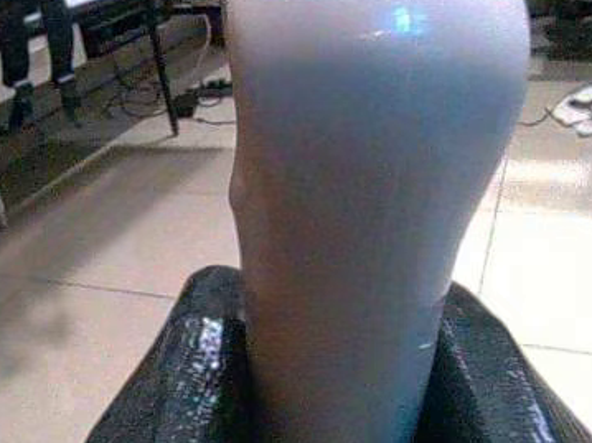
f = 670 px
Checking: how far is the spot at x=190, y=284 from my camera right now in centimetres? Digits only.
8.0
How much distance lies between the spot at x=488, y=396 and the spot at x=60, y=55, point to point in centimetres? Digits only.
95.8
Report the point-to-point distance between the spot at x=493, y=359 and the spot at x=472, y=345. (Unit: centimetres) Digits only.
0.3
From the camera, how far is the spot at x=383, y=137 in centimetres? Digits only.
5.7
Does the spot at x=60, y=55 sit beyond the 200 centimetres mark from the camera? True or false?
False
